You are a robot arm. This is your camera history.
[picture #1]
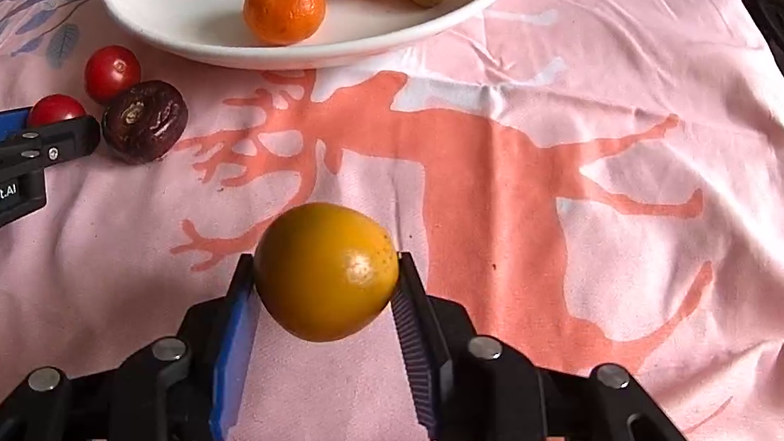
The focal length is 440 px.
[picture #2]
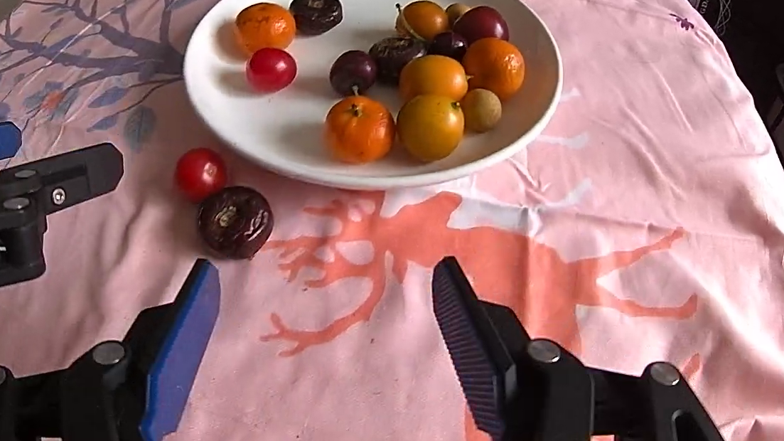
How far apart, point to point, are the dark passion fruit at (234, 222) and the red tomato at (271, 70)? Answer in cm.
The segment joining the dark passion fruit at (234, 222) and the red tomato at (271, 70) has a length of 10.7 cm.

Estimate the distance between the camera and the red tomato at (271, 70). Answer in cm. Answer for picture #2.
In camera coordinates, the red tomato at (271, 70) has a depth of 27.3 cm.

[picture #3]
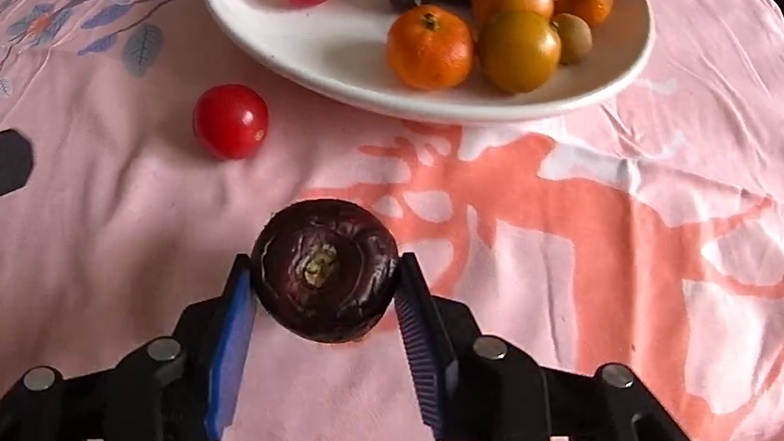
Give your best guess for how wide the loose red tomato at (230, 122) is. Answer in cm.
A gripper closing on the loose red tomato at (230, 122) needs an opening of about 3.1 cm.

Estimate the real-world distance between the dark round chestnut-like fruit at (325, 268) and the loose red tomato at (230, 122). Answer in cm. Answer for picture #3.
Taking depth into account, the dark round chestnut-like fruit at (325, 268) and the loose red tomato at (230, 122) are 8.4 cm apart.

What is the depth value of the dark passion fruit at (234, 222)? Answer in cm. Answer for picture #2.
The camera sees the dark passion fruit at (234, 222) at a depth of 21.3 cm.

